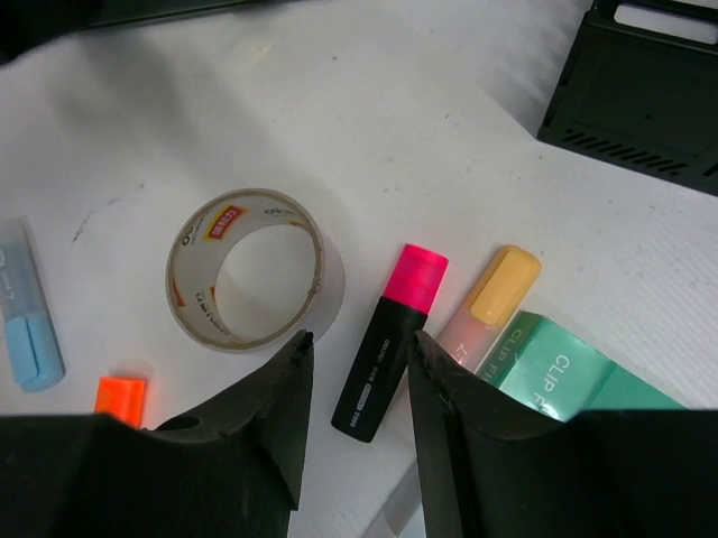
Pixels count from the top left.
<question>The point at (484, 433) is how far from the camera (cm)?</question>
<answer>About 6.3cm</answer>
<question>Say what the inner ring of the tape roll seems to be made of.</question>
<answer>It seems to be made of cardboard.</answer>
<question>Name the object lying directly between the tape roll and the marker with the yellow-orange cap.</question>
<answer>the black marker with a pink end</answer>
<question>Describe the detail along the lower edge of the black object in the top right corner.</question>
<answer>It has a row of short, slanted slots or ridges.</answer>
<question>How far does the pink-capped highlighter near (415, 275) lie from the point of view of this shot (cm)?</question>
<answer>About 23.2cm</answer>
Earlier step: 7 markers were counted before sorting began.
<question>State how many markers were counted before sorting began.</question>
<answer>7 markers</answer>
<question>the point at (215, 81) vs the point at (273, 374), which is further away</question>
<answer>The point at (215, 81)</answer>
